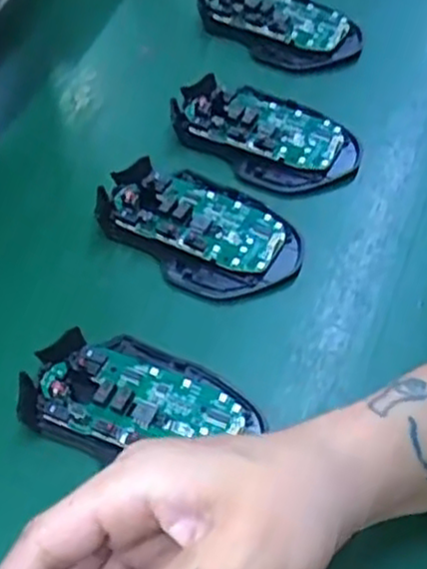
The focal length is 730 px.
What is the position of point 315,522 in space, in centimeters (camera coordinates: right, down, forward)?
(3.2, 7.3, 21.9)

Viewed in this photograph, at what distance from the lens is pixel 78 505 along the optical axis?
23.2 cm

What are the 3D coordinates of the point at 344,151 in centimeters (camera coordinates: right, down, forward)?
(7.9, -7.8, 46.2)

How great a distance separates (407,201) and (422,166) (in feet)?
0.105

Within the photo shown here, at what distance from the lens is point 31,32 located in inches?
22.93

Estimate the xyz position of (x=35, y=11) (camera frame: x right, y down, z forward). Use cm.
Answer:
(-13.2, -19.9, 58.7)

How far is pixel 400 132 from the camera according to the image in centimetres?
48.2

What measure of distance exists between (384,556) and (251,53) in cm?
35.0

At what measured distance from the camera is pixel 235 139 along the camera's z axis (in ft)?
1.507

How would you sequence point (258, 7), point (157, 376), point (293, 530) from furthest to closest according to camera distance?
point (258, 7) > point (157, 376) > point (293, 530)

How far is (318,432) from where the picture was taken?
0.250 m

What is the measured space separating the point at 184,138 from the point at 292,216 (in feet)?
0.298

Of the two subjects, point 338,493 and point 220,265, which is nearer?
point 338,493

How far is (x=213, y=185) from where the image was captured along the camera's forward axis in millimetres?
446

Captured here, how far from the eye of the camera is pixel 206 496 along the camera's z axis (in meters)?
0.222

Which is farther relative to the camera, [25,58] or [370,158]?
[25,58]

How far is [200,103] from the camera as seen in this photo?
1.517 ft

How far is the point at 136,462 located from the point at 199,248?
0.189m

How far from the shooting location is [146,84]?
552mm

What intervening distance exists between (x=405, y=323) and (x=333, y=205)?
0.295ft

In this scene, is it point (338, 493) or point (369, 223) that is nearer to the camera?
point (338, 493)

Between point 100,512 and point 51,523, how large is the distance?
0.057 feet

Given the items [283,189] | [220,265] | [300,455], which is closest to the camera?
[300,455]
